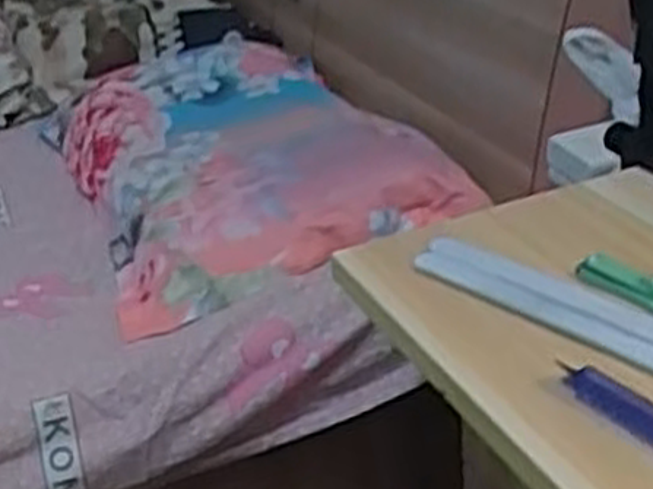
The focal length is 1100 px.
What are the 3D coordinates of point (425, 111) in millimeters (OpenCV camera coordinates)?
(137, -185, 1532)

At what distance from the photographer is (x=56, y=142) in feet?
5.172

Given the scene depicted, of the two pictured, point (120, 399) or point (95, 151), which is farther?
point (95, 151)

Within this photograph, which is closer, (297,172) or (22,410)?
(22,410)

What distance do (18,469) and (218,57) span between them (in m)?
0.719

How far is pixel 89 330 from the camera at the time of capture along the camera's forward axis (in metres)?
1.150

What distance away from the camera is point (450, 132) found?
60.12 inches

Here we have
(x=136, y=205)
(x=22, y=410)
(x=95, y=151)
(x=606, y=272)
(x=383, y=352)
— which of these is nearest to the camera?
(x=606, y=272)

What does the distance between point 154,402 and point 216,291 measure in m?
0.143

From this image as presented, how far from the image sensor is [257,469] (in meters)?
1.142

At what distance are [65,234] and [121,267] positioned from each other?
18.9 centimetres

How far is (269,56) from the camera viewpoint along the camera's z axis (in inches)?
63.02

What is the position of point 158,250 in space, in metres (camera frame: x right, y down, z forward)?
(-0.184, 0.006, 1.193)

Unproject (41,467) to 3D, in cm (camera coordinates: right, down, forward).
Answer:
(-27.4, 21.6, 104.5)

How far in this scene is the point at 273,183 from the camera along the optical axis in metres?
1.236

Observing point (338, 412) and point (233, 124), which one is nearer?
point (338, 412)

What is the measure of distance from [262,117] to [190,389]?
1.513 ft

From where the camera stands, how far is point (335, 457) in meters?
1.200

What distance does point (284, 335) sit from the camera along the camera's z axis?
44.27 inches

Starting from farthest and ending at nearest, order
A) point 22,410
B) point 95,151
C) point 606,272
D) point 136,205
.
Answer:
point 95,151
point 136,205
point 22,410
point 606,272

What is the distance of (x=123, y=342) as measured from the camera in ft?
3.679

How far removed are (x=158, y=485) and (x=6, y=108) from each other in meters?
0.796

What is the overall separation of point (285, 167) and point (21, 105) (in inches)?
23.35
